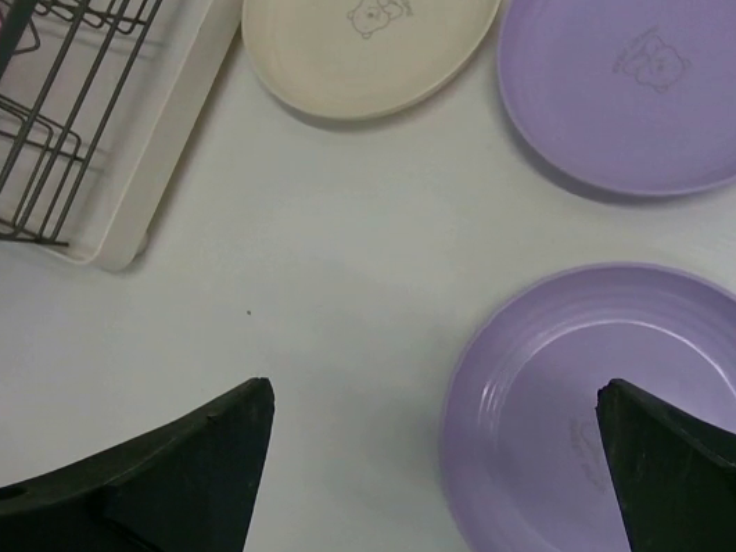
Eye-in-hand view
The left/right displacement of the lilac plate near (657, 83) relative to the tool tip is 0.14 m right.
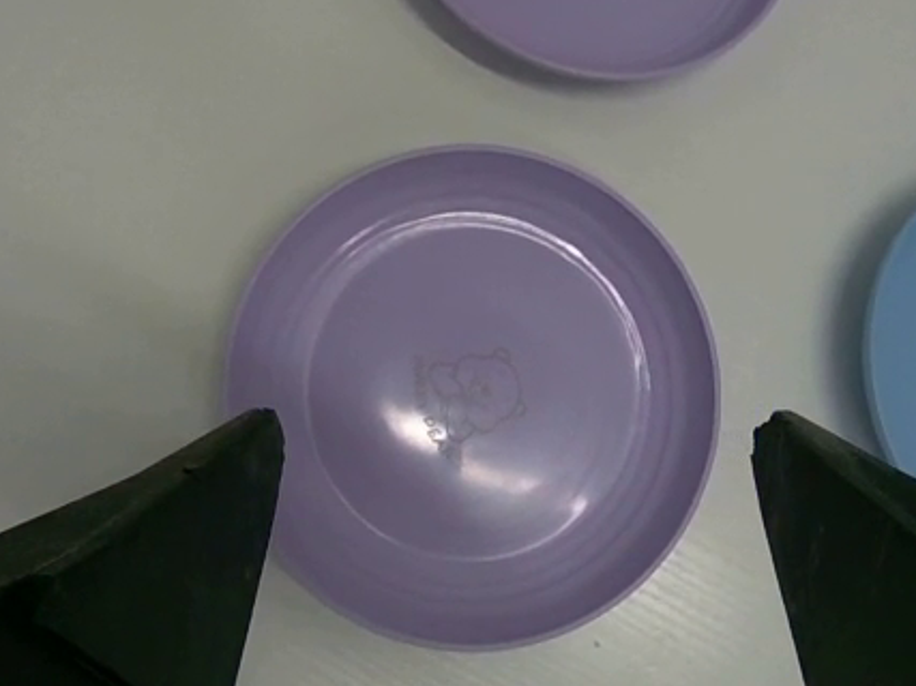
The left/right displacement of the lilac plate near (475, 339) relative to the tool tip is 0.02 m left.
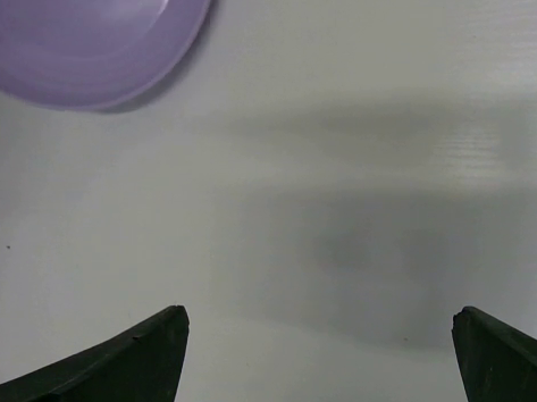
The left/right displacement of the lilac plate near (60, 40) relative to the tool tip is 0.18 m left.
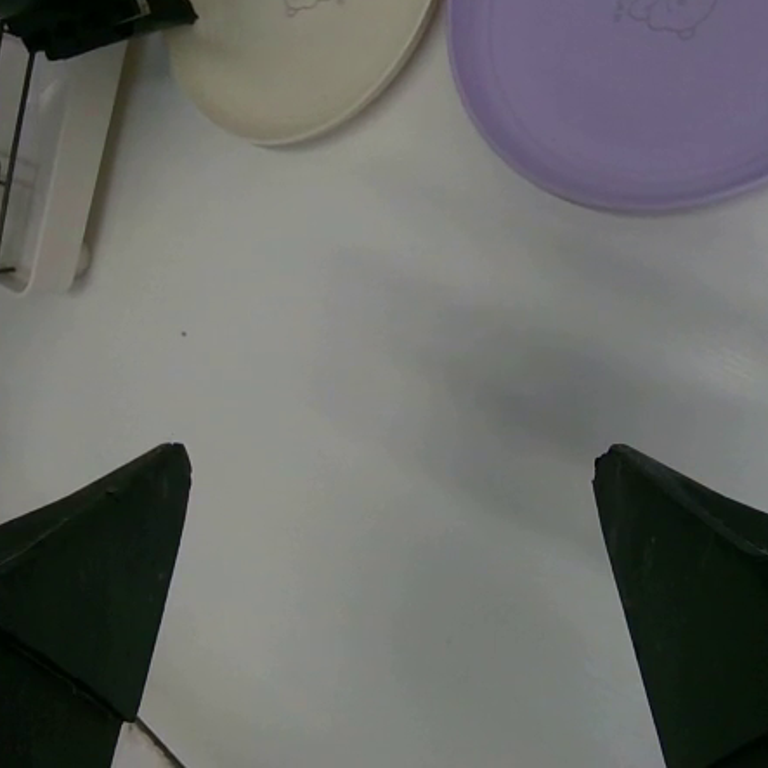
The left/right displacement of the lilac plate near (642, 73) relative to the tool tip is 0.11 m right.
